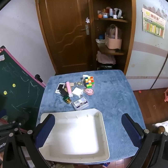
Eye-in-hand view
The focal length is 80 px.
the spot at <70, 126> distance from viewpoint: 374 mm.
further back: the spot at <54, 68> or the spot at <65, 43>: The spot at <54, 68>.
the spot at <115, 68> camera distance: 1158 mm.
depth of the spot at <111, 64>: 1138 mm.
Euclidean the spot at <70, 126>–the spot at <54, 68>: 1498 mm.
